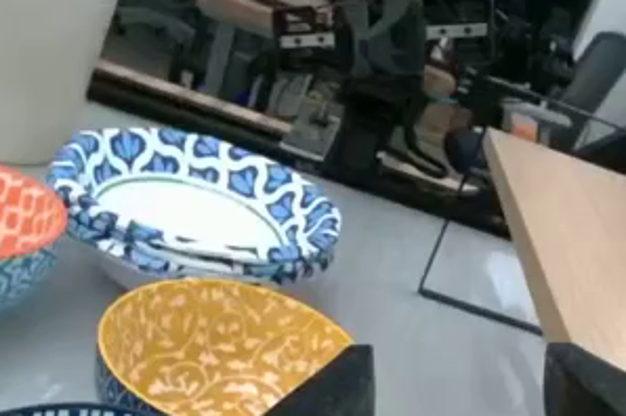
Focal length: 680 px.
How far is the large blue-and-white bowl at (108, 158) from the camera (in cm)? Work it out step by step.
Real size ≈ 18.5 cm
Edges: (63, 200), (336, 210)
Size in pixels = √((336 - 63)² + (210 - 200)²) = 273 px
Depth = focal length × real size / size in pixels = 680 × 18.5 / 273 = 46.1 cm
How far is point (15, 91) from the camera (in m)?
0.496
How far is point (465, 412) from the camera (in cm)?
44.6
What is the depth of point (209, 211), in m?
0.506
